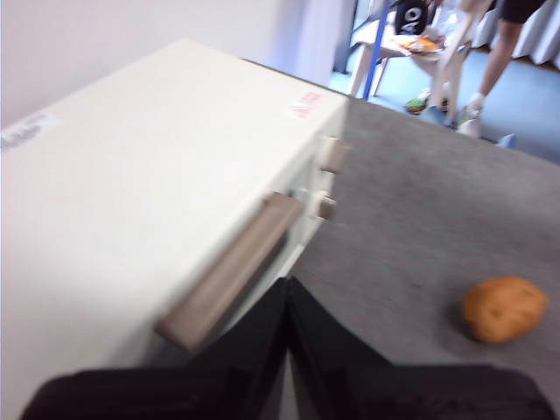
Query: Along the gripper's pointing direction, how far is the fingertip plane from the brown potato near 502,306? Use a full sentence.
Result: Measured along the approach axis, the fingertips are short of the brown potato near 502,306 by 24.5 cm.
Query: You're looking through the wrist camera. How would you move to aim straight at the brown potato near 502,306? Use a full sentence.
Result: Pointing the fingers straight at the brown potato near 502,306 calls for a shift of 22.1 cm right and 16.6 cm down.
